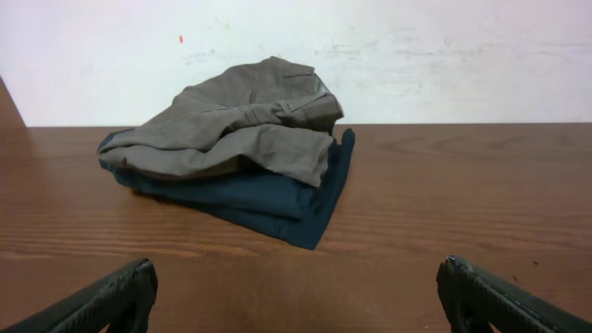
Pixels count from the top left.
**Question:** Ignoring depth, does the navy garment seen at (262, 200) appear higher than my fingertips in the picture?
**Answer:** yes

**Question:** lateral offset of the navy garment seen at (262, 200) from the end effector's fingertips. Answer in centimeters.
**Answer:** left by 3.8cm

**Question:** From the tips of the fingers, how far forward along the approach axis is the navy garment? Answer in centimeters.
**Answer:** 19.9cm

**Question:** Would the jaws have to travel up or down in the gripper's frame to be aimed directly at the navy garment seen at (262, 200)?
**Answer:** down

